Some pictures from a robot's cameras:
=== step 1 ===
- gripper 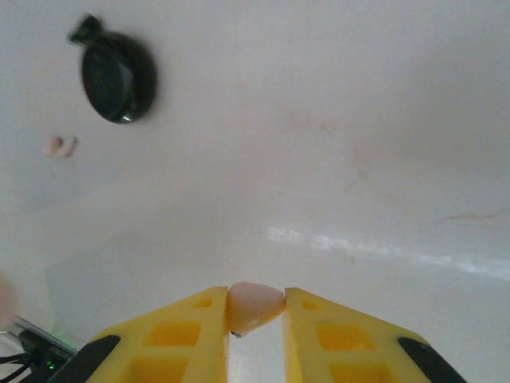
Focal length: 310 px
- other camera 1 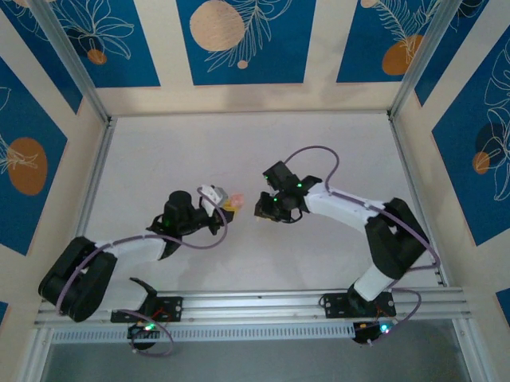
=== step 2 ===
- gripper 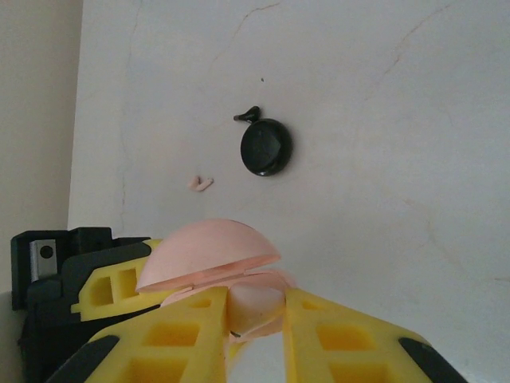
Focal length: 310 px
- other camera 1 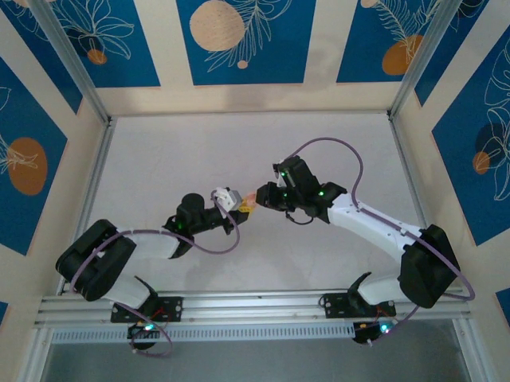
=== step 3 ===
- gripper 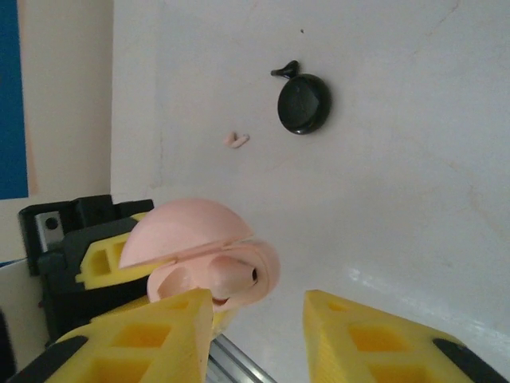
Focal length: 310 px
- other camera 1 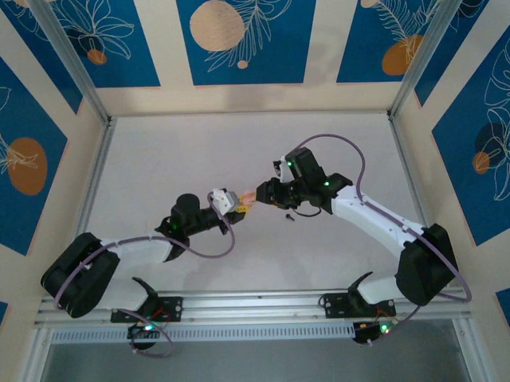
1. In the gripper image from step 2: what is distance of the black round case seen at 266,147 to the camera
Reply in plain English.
About 25.9 centimetres from the camera.
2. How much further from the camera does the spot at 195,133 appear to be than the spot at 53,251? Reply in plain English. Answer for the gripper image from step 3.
The spot at 195,133 sits 25.6 centimetres further back.
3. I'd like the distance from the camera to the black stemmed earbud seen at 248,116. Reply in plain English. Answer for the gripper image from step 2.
That's 28.4 centimetres.
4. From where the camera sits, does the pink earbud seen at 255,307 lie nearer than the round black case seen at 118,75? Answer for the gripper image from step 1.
yes
